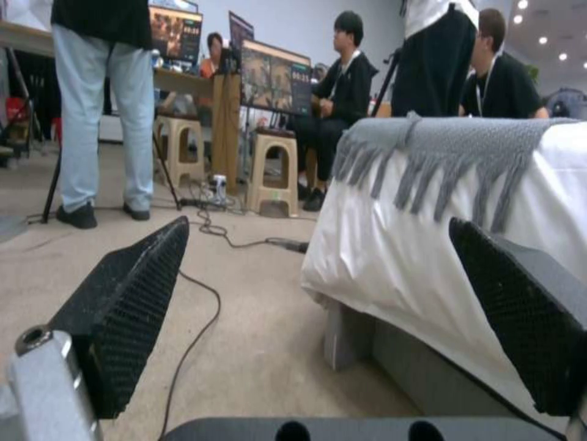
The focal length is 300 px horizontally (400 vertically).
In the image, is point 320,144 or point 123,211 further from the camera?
point 320,144

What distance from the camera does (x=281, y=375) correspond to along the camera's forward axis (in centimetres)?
76.9

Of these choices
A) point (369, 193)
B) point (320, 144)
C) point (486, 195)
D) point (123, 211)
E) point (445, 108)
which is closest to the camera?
point (486, 195)

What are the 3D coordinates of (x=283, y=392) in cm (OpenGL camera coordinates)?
(-3.5, -31.9, -72.4)

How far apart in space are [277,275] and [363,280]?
2.105ft

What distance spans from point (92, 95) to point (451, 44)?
1461 mm

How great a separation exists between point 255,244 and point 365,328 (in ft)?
2.609

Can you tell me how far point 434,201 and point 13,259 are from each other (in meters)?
1.336

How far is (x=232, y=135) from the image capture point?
222.5cm

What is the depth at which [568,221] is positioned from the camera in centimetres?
37.4

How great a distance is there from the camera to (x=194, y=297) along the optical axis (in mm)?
1010

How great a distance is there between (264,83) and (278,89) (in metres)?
0.101

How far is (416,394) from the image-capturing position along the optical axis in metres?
0.738

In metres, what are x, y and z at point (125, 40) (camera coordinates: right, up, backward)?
(-0.746, 0.572, -1.268)

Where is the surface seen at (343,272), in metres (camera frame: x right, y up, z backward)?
(0.107, -0.095, -0.694)

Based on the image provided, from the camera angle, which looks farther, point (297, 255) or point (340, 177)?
point (297, 255)

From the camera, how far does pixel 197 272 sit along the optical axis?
3.814ft

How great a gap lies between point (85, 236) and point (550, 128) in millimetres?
1526

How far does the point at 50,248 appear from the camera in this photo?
3.695 feet

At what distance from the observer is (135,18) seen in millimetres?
1289

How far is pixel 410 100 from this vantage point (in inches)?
45.88

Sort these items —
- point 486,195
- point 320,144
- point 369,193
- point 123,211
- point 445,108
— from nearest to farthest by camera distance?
point 486,195, point 369,193, point 445,108, point 123,211, point 320,144

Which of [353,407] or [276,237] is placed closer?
[353,407]
